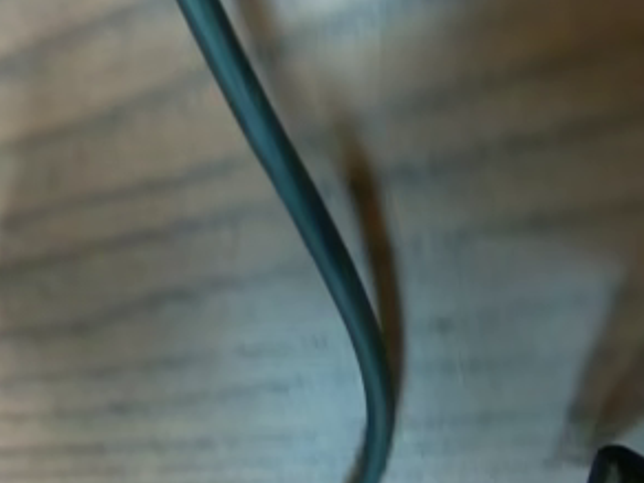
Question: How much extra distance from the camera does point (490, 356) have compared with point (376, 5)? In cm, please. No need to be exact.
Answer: 2

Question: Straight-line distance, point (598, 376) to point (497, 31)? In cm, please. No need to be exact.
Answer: 5

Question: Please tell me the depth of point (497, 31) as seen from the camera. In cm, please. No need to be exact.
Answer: 8

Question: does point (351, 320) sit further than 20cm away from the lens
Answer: no

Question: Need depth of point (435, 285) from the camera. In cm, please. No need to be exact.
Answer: 10

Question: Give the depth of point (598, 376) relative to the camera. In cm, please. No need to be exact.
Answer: 10

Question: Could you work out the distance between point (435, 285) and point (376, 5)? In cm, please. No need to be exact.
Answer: 4

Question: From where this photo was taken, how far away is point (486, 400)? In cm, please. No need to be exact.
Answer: 11

